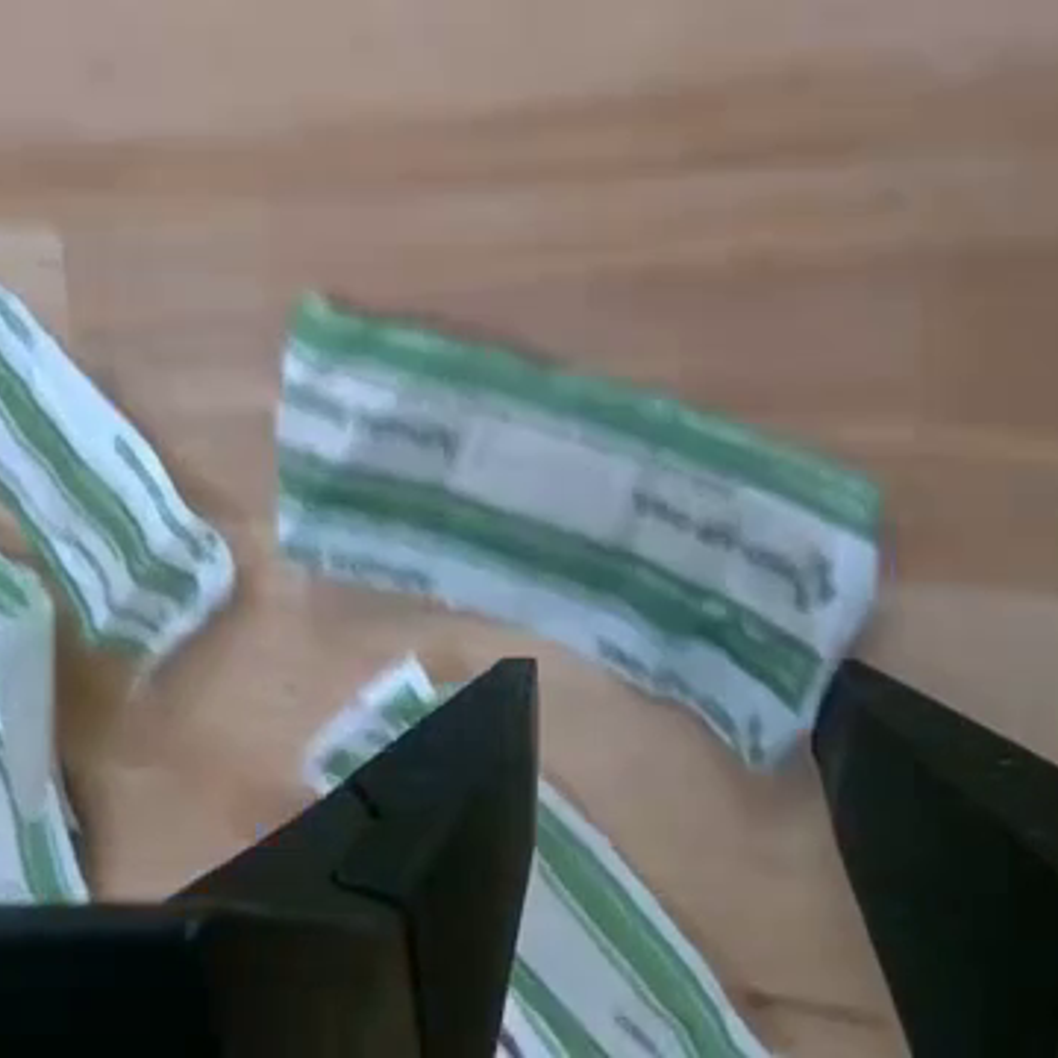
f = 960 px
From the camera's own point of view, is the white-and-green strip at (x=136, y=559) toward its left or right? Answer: left
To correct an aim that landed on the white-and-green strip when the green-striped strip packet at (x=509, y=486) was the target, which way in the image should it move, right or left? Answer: right
